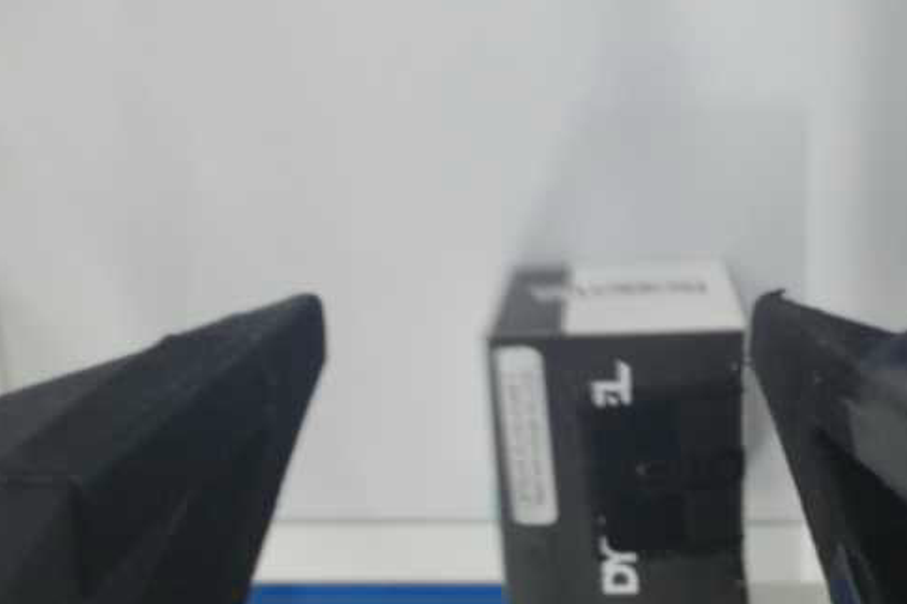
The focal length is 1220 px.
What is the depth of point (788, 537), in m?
0.287
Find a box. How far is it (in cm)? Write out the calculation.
Position in the image: (616, 363)
Endpoints: (496, 440), (741, 439)
Size in pixels = √((741 - 496)² + (440 - 439)²) = 245 px
Physical size ≈ 4.6 cm
Depth = focal length · physical size / size in pixels = 1220 · 4.6 / 245 = 22.9 cm
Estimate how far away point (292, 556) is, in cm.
29.8
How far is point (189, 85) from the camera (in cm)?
26.7
